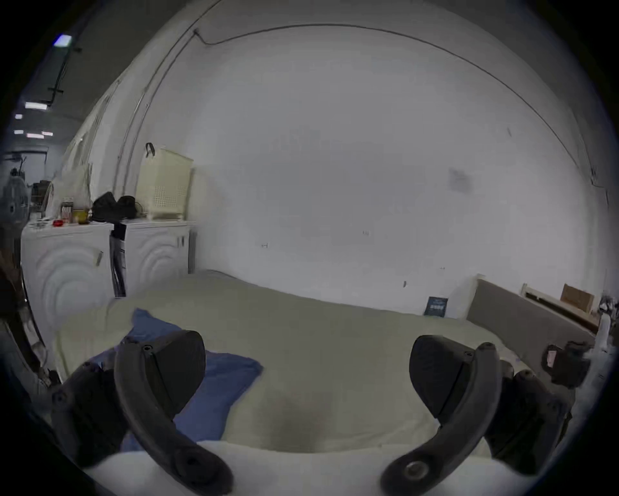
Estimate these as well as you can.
What is the distance between the spot at pixel (x=395, y=170) and the spot at pixel (x=399, y=281), measured point to point? Use cm.
Answer:
72.2 centimetres
In this photo, does the spot at pixel (x=427, y=304) lie less than 44 centimetres from the point the shot was taken from?
Answer:
no
The spot at pixel (x=427, y=304) is how far from the spot at pixel (x=363, y=295)? Use cm.
Answer:
49.2 centimetres
What's the depth to the spot at pixel (x=181, y=137)? Use cm.
Answer:
126.6 centimetres
Straight-line distance, the spot at pixel (x=315, y=316) to the spot at pixel (x=417, y=313)? Use cm.
Answer:
76.5 centimetres
